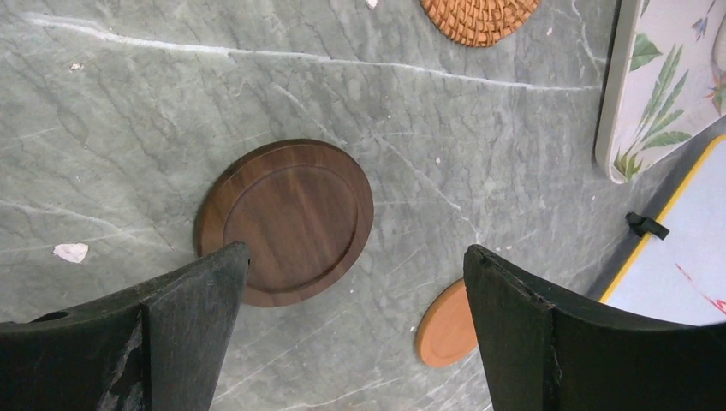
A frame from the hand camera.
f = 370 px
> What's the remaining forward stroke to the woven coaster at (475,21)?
Something like 11.2 cm.
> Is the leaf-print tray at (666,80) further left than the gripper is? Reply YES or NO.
NO
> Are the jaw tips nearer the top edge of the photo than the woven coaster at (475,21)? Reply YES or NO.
NO.
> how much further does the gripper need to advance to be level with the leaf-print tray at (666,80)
Approximately 21.0 cm.
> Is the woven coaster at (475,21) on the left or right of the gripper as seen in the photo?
Right, that's it.
